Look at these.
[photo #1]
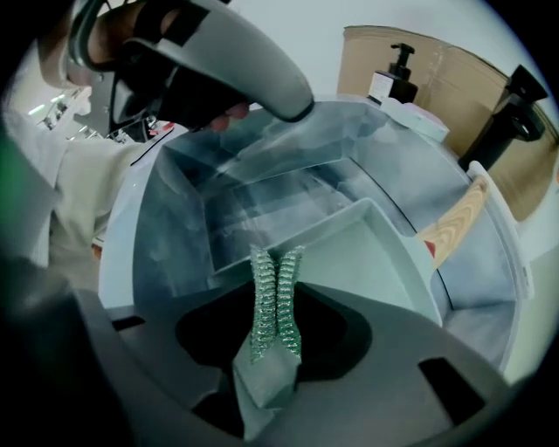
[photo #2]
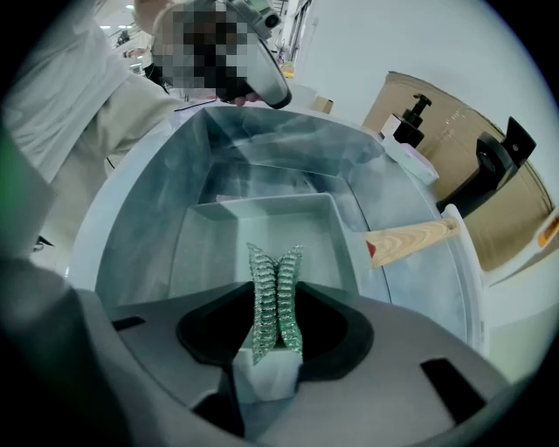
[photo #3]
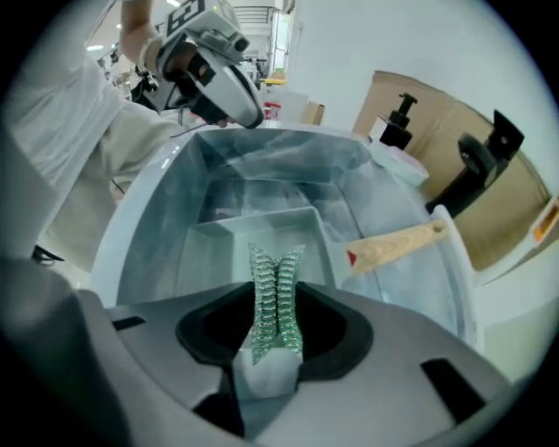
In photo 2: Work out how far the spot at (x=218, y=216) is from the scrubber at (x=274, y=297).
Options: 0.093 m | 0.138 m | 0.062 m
0.138 m
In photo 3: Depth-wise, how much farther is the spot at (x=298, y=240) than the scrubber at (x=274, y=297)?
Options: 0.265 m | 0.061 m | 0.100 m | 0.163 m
0.100 m
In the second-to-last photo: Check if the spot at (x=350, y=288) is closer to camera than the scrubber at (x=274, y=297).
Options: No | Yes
No
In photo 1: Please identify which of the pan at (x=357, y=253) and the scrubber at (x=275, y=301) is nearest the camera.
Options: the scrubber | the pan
the scrubber
